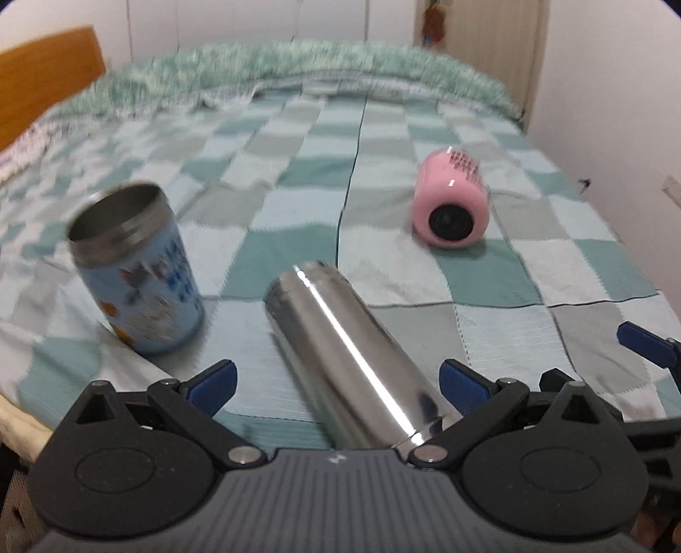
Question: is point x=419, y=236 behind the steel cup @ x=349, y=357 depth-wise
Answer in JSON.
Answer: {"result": true}

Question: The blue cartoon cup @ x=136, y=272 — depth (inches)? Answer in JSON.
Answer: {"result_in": 6.5}

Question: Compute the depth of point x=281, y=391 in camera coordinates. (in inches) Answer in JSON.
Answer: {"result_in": 7.9}

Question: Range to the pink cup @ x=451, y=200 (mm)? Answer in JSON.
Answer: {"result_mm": 283}

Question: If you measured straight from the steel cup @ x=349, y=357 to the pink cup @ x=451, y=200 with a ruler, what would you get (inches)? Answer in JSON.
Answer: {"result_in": 7.7}

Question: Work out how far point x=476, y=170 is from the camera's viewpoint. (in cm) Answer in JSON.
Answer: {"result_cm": 32.1}

